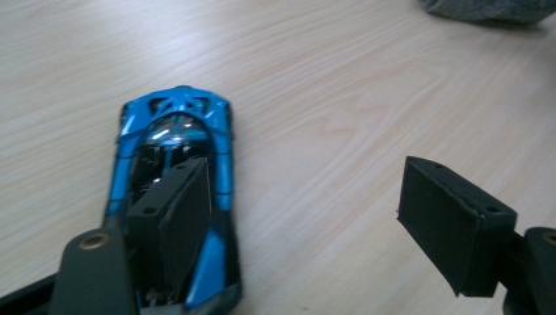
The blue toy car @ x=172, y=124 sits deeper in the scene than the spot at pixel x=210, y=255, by 4 centimeters.
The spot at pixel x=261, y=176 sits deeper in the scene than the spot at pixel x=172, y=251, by 12 centimeters.
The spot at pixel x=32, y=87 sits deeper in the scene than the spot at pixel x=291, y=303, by 5 centimeters.
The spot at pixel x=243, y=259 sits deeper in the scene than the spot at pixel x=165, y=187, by 8 centimeters.
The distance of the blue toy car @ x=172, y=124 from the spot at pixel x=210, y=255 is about 8 centimeters.
